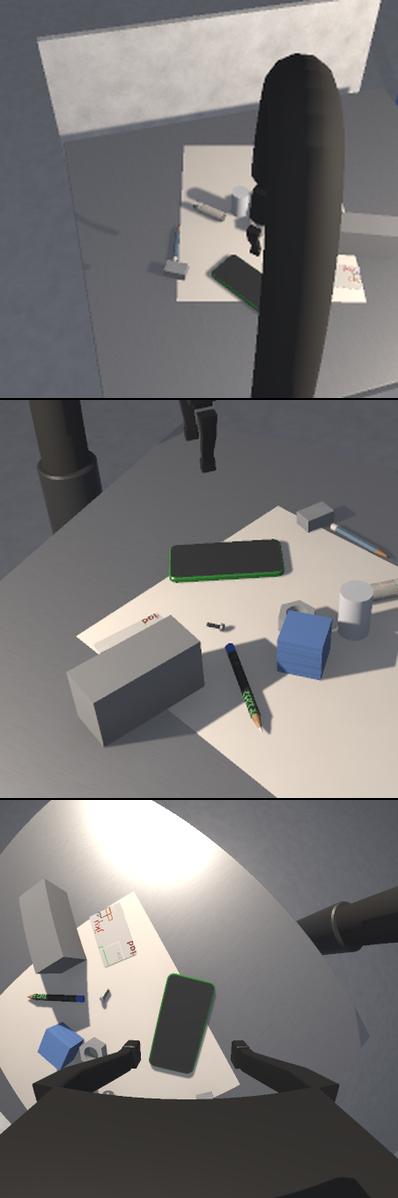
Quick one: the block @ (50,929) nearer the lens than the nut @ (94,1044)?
yep

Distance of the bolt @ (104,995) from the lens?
28.6 cm

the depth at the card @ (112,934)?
28.1 cm

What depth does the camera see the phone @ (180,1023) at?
29.5 cm

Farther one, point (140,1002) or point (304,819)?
point (304,819)

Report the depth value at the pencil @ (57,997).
27.8 cm

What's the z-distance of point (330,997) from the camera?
31.4 cm

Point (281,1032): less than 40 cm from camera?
yep

